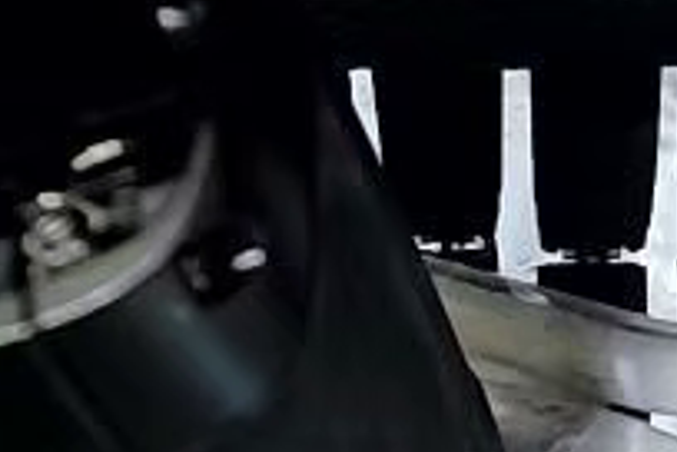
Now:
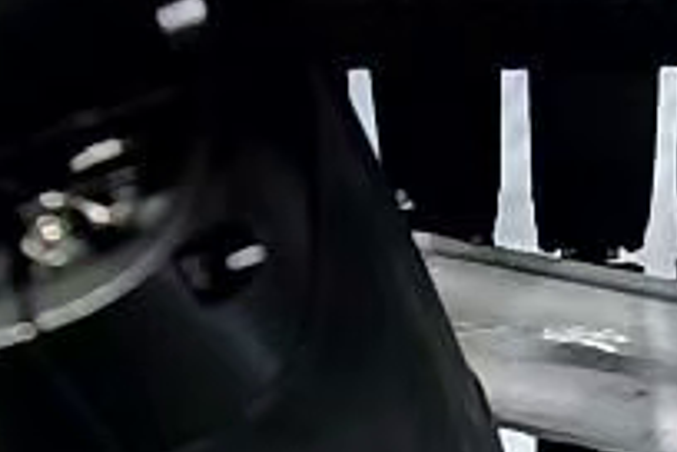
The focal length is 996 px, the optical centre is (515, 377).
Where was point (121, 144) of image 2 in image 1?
on the gripper
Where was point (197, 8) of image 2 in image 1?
on the gripper
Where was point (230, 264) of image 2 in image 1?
on the gripper
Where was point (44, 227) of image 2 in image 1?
on the gripper
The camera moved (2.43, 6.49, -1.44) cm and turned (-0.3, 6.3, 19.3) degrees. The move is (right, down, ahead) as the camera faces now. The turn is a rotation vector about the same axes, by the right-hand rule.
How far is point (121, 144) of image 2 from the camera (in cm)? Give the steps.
In image 1: it moves with the camera, so can't triangulate
Depth by eye ≈ 5.7 cm
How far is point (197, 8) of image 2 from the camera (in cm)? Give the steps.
In image 1: it moves with the camera, so can't triangulate
Depth by eye ≈ 5.8 cm
